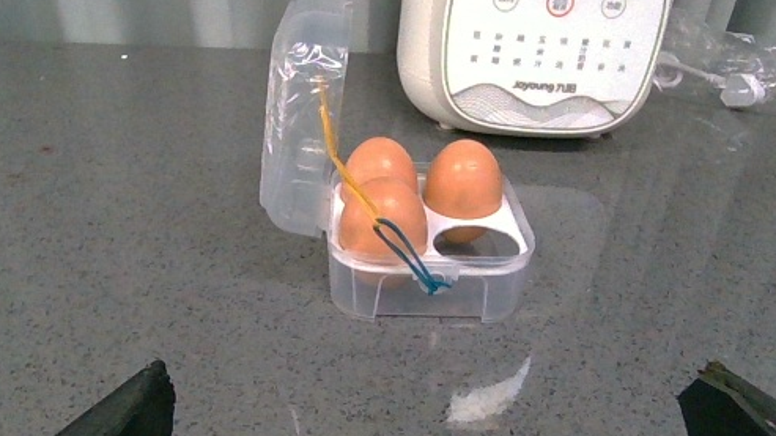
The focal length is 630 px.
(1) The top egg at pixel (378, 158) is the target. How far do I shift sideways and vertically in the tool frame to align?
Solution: To line the gripper up with the top egg at pixel (378, 158) in its own frame, it should move 0.5 cm left and 5.1 cm down.
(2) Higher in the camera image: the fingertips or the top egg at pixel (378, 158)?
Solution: The top egg at pixel (378, 158) is higher in the camera image.
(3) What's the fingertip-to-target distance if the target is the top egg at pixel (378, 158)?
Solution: Measured at the fingertips, my distance to the top egg at pixel (378, 158) is 23.6 cm.
